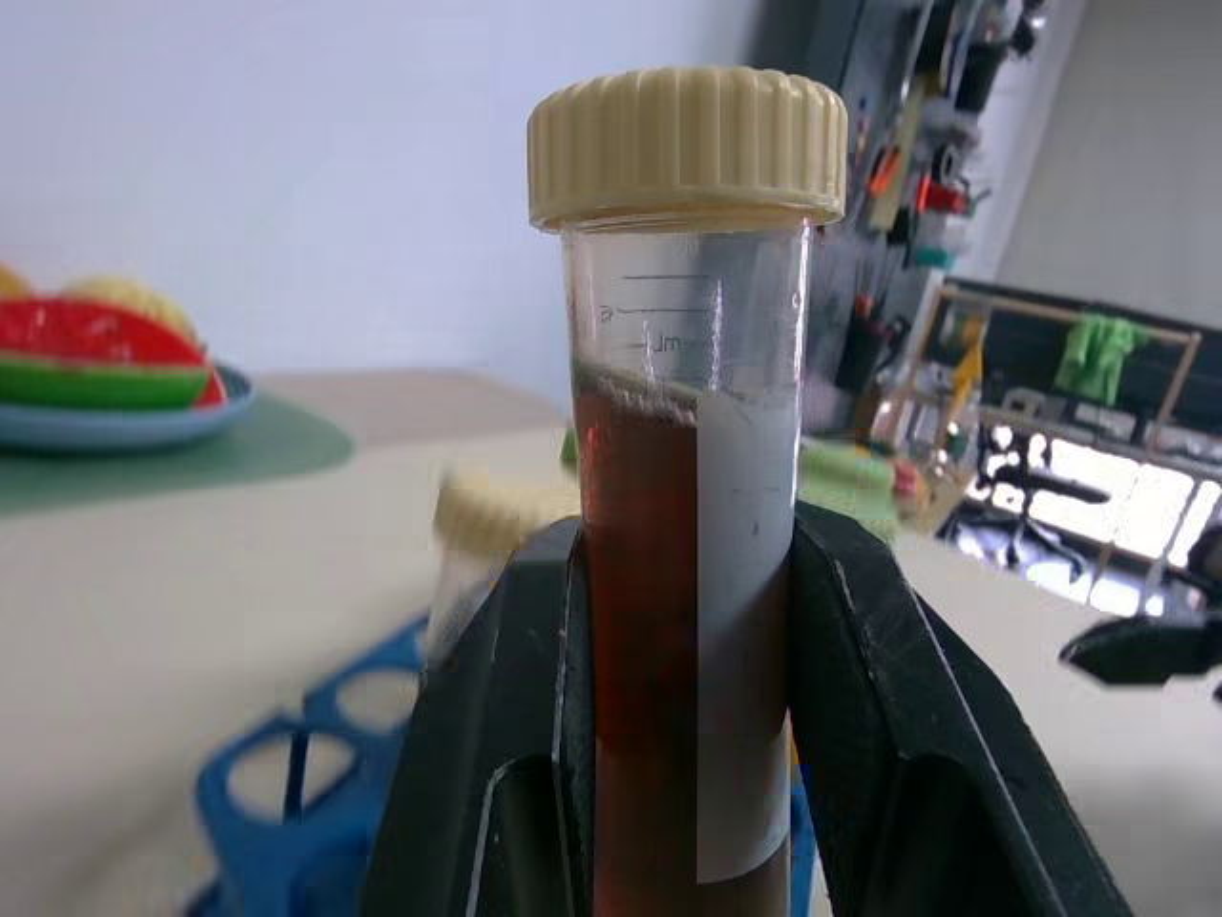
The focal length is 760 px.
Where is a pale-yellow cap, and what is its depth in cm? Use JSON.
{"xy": [684, 138], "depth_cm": 6.8}
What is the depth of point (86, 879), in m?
0.18
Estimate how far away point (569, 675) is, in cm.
6.8
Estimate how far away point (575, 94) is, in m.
0.07
